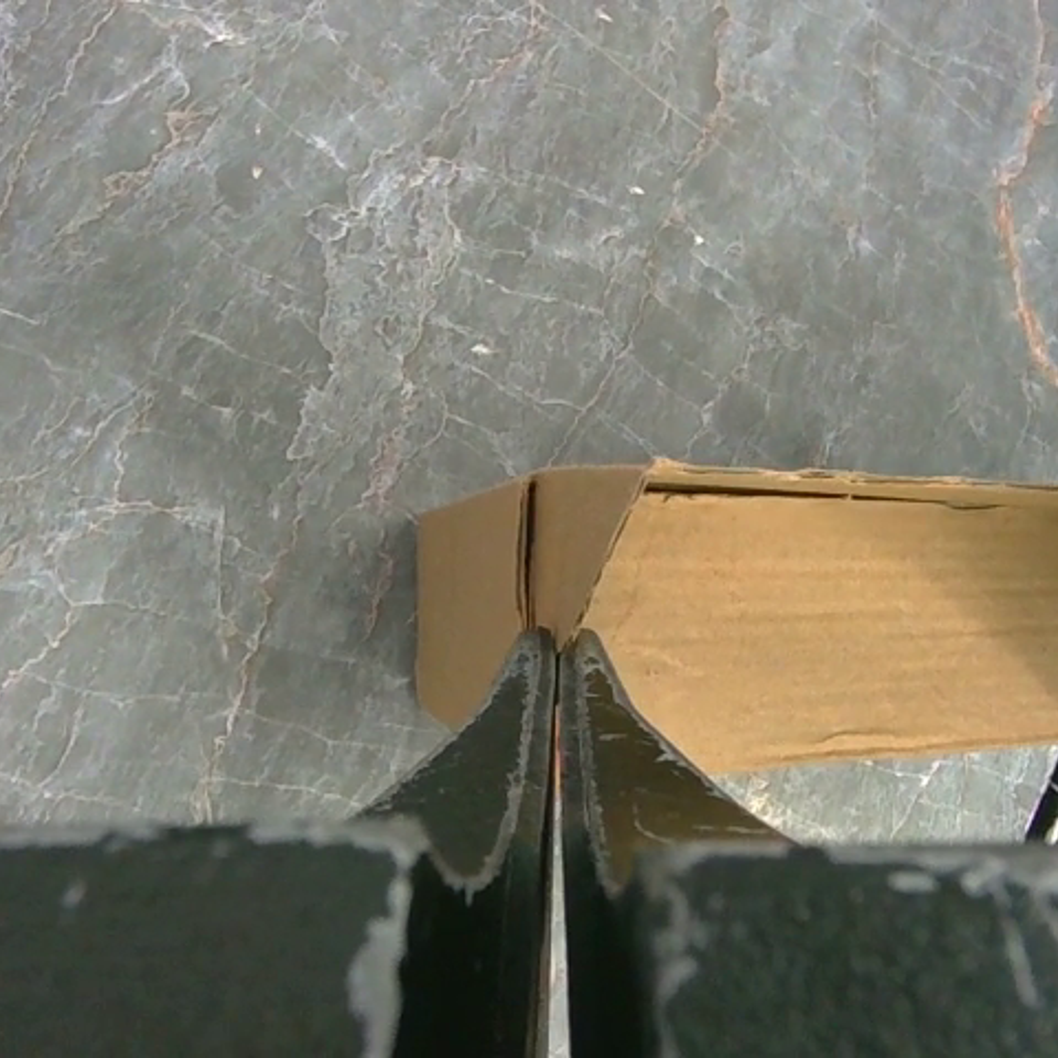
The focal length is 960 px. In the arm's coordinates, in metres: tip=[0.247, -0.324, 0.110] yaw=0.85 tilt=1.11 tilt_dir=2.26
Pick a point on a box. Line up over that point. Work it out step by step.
Box: at (838, 616)
Where the gripper would land: (443, 680)
Gap right in the image ≈ 0.055 m
Gap up in the image ≈ 0.007 m
Image right, in the arm's axes = (cos(yaw), sin(yaw)) = (cos(0.85), sin(0.85)) = (0.660, 0.751)
Image up, in the arm's axes = (-sin(yaw), cos(yaw)) = (-0.751, 0.660)
Move = gap right * image right + gap up * image up = 0.055 * (0.660, 0.751) + 0.007 * (-0.751, 0.660) = (0.031, 0.046) m
Target = tip + move = (0.247, -0.324) + (0.031, 0.046) = (0.278, -0.278) m
Distance to move = sqrt(0.031^2 + 0.046^2) = 0.055 m
Lined up already (within 0.02 m)? 0.055 >= 0.02, so no
